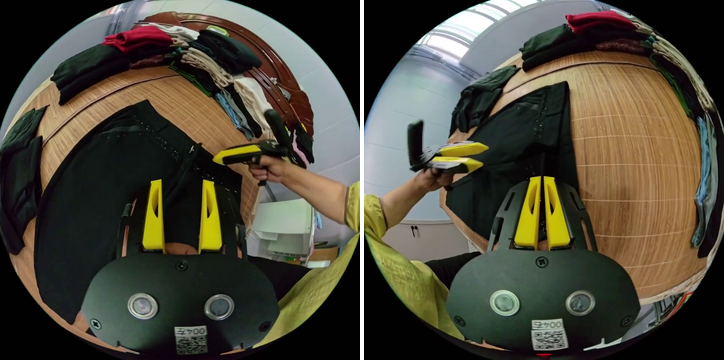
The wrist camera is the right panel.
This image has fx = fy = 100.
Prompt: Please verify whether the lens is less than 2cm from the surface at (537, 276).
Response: No

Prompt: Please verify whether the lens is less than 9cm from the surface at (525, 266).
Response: Yes

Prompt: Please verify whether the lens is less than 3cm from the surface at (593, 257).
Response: No

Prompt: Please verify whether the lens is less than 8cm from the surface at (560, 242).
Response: Yes

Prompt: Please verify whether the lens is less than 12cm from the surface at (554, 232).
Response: Yes

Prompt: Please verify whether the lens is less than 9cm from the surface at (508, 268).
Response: Yes

